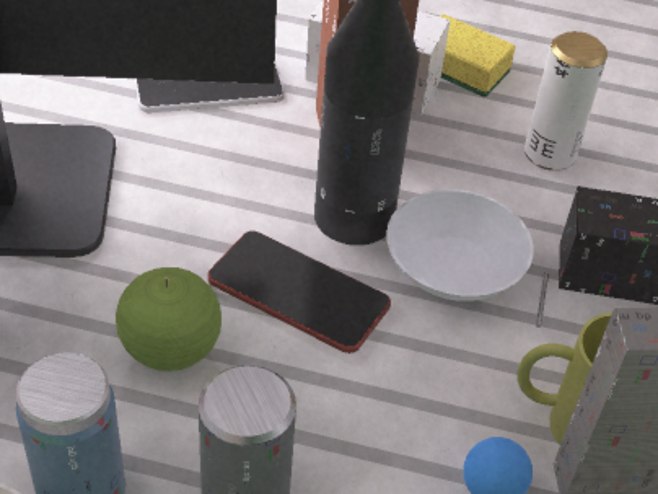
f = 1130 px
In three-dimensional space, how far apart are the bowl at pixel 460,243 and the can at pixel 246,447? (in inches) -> approx. 15 inches
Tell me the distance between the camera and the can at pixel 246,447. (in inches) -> approx. 29 inches
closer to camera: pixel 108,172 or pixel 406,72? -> pixel 406,72
